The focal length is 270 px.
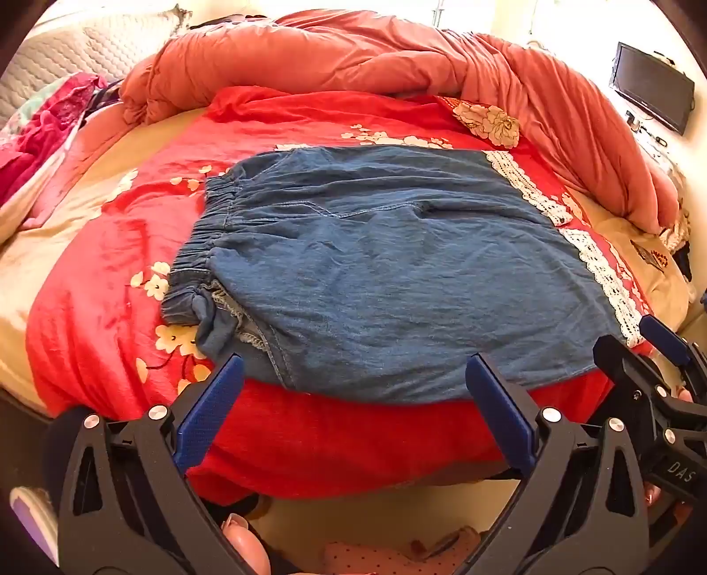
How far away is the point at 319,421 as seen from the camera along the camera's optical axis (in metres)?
0.149

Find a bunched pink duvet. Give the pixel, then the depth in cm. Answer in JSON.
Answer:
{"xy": [398, 58], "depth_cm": 46.5}

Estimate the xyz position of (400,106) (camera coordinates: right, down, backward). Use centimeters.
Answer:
(10.7, -39.7, -51.5)

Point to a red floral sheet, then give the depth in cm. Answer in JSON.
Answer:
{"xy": [133, 274], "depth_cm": 18.6}

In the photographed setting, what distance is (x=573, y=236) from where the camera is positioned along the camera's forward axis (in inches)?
11.71

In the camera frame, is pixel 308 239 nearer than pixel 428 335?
No

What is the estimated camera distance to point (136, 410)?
4.77 inches

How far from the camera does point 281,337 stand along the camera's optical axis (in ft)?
0.478

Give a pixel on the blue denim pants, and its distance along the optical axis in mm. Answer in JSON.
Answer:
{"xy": [389, 266], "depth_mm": 210}

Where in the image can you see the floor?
[376, 509]

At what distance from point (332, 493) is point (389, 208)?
264 millimetres

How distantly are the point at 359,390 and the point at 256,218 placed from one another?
0.174 metres

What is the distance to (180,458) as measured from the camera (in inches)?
2.06

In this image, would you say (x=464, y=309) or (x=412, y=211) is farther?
(x=412, y=211)

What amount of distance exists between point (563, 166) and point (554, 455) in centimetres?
72.9

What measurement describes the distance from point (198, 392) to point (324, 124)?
1.720 ft

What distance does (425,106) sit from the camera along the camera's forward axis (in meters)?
0.511

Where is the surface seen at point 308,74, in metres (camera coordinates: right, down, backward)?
(-0.101, -0.477, -0.485)

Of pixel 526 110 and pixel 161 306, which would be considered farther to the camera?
pixel 526 110

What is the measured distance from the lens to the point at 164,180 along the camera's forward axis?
28.8 centimetres

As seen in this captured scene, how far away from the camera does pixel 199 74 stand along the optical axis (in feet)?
1.505
